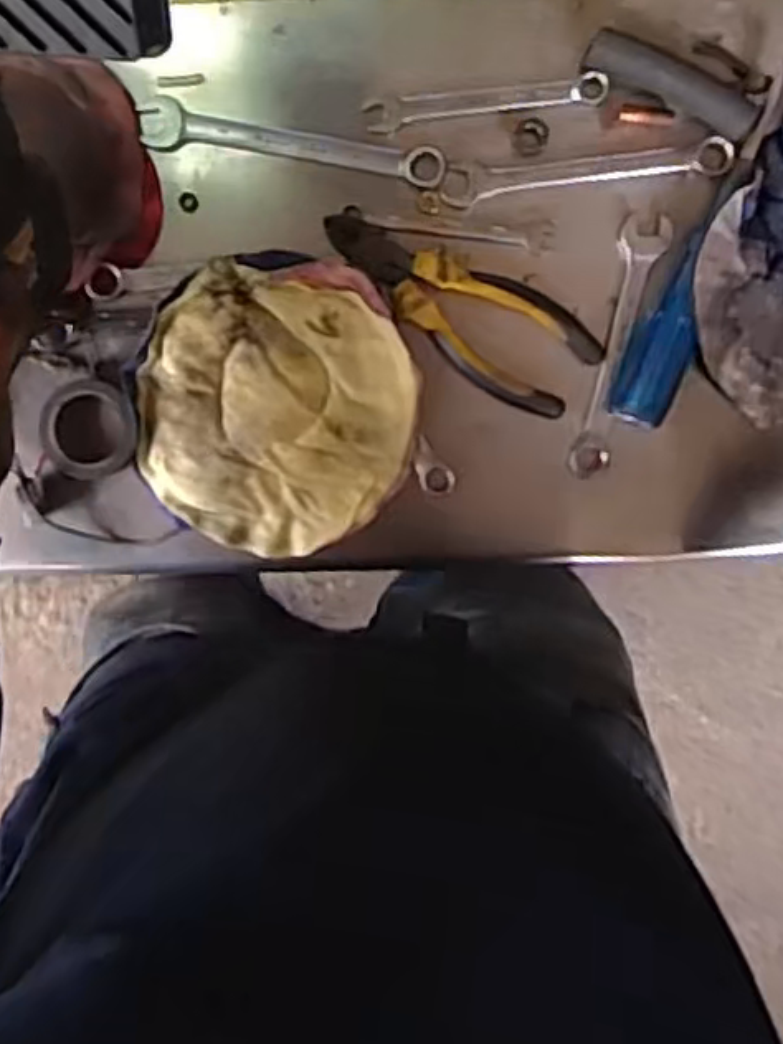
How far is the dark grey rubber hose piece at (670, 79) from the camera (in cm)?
52.1
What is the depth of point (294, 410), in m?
0.52
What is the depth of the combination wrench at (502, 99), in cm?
52.8
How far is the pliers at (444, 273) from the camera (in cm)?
52.7
